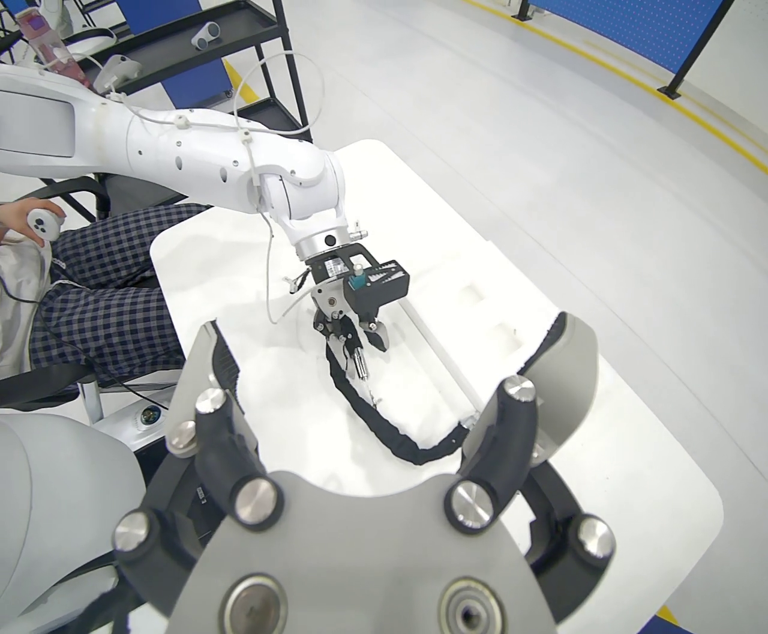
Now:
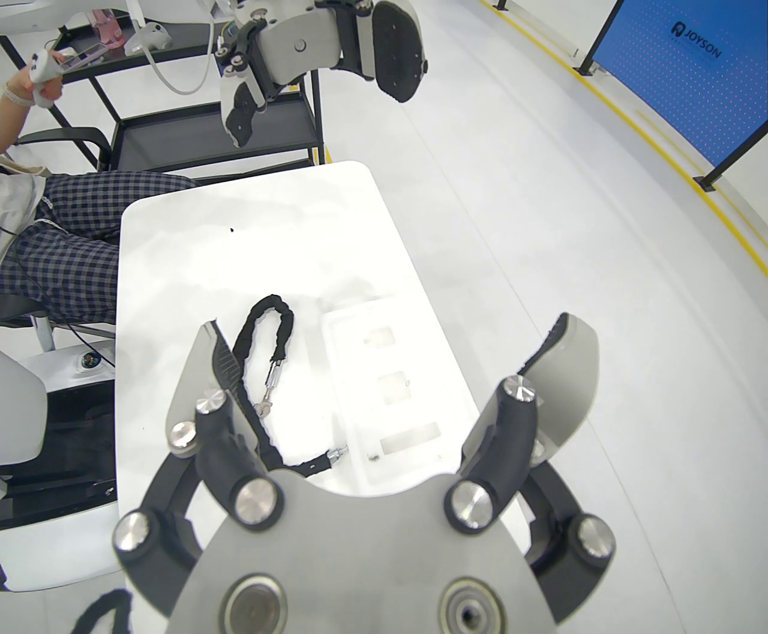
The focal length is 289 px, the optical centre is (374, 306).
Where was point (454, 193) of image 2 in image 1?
[442, 161]
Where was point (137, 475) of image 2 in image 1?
hidden
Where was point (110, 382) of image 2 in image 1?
hidden
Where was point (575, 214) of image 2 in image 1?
[562, 151]
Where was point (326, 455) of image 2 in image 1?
[461, 426]
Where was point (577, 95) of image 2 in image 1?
[524, 40]
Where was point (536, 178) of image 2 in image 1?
[515, 127]
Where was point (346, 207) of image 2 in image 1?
[379, 183]
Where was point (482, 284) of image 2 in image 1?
[499, 241]
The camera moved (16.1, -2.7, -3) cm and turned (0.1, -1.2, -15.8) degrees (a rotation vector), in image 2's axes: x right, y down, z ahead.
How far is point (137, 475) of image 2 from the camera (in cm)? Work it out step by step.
In image 1: hidden, so can't triangulate
Estimated depth ≈ 42.8 cm
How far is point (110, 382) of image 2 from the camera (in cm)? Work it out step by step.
In image 1: hidden, so can't triangulate
Estimated depth ≈ 70.7 cm
